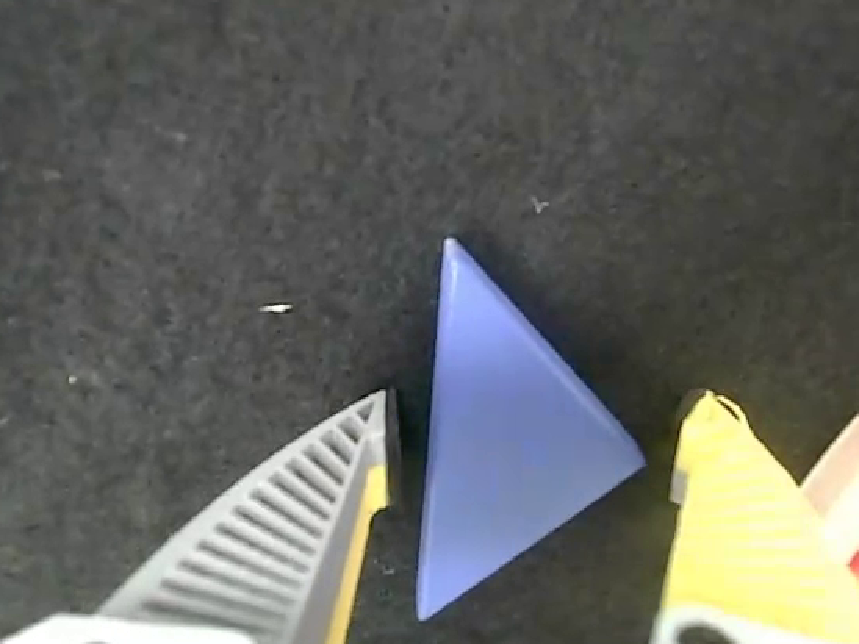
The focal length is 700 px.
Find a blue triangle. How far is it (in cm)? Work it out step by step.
Location: (528, 447)
Endpoints: (431, 428), (634, 444)
Span in pixels = sqrt((634 - 431)^2 + (444 - 428)^2) = 204 px
Actual span ≈ 3.2 cm
Depth = focal length * actual span / span in pixels = 700 * 3.2 / 204 = 11.0 cm
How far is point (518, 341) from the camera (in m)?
0.103
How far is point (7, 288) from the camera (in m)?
0.104
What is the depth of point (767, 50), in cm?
9.6
